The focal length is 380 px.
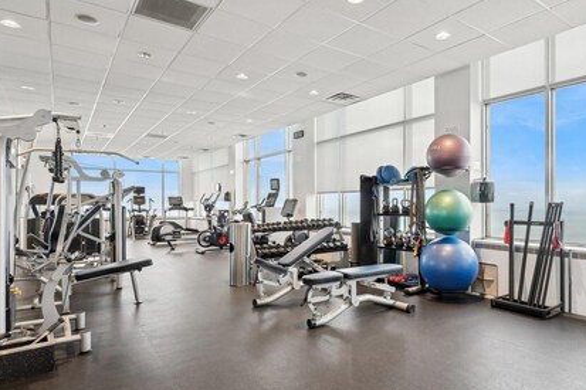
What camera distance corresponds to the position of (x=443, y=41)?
4.41 metres

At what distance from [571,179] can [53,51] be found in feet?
21.7

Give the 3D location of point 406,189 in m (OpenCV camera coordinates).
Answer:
(1.79, -0.08, 5.67)

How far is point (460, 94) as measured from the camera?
5.19 metres

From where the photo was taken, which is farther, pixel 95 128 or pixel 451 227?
pixel 95 128

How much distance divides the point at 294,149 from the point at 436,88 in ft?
15.0

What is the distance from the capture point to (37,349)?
2.77m

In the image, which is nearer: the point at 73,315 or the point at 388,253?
the point at 73,315

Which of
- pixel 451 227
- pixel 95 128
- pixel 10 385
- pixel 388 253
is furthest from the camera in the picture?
pixel 95 128

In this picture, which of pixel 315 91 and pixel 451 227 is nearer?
pixel 451 227

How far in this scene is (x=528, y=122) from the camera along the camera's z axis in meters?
4.61

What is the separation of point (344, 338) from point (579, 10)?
3939 mm

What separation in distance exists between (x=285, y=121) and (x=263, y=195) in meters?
3.18

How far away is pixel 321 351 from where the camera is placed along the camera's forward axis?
3.01 metres

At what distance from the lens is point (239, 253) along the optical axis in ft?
18.7

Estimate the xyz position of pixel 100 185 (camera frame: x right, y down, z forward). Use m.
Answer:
(-2.51, -0.12, 5.28)

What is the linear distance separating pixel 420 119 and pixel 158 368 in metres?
5.32

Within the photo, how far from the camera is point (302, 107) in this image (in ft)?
25.1

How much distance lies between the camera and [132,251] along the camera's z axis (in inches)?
383

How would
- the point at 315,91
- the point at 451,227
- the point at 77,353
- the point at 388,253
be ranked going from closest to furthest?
the point at 77,353 < the point at 451,227 < the point at 388,253 < the point at 315,91

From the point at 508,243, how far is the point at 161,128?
28.4 feet

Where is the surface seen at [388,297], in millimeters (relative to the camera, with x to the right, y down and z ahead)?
(1155, 1224, 4336)

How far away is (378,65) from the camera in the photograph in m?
5.31
